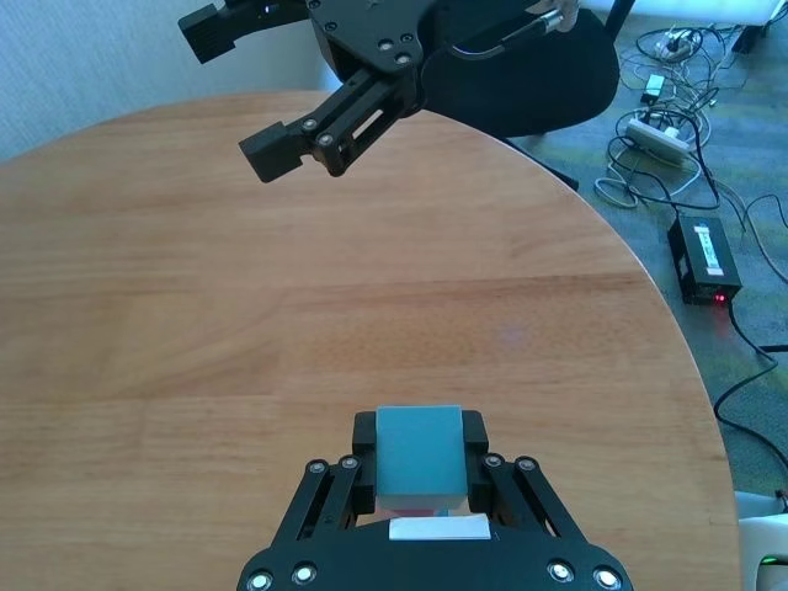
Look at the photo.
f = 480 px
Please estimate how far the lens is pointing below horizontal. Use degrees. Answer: 55°.
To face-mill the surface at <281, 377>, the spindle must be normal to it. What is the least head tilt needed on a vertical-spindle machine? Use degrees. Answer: 0°.
